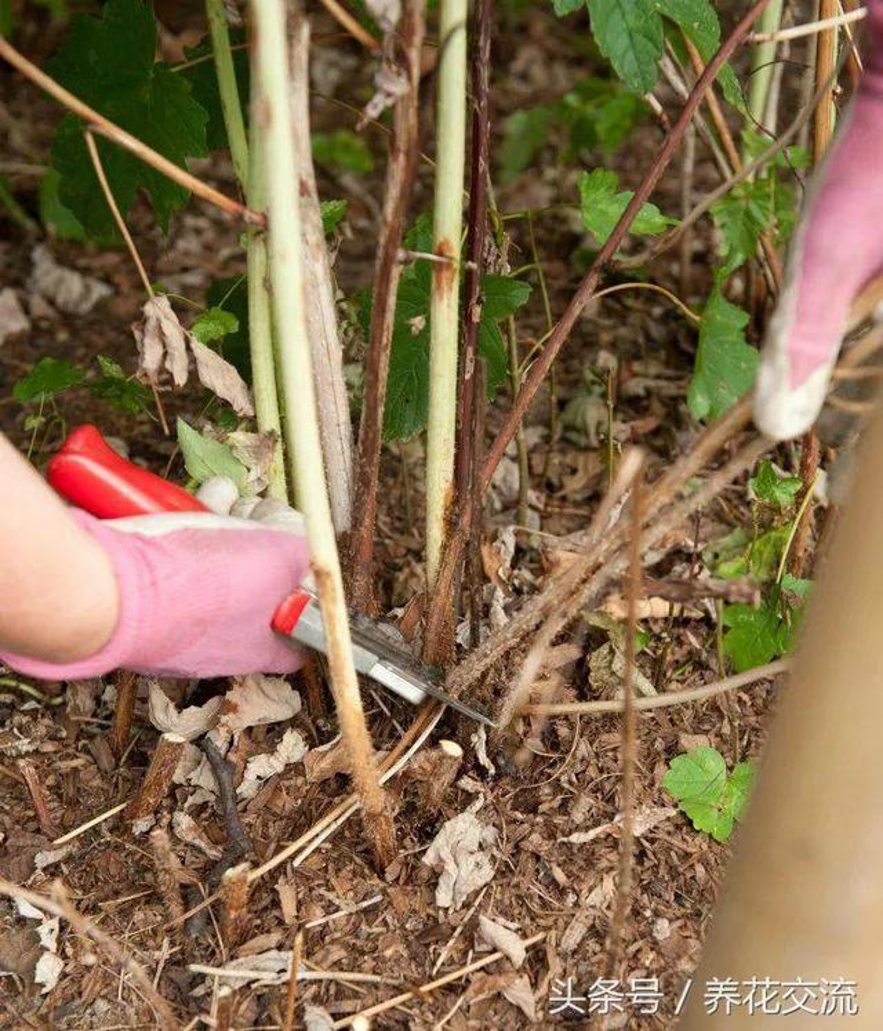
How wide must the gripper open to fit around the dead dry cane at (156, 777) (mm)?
approx. 11 millimeters
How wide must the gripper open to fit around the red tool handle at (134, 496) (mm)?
approx. 21 millimeters
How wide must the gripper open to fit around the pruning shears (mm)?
approx. 51 millimeters
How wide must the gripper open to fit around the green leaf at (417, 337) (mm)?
approx. 79 millimeters
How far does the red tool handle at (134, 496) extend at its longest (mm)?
approx. 111 millimeters
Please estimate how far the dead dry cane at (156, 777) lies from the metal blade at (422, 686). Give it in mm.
approx. 118 millimeters
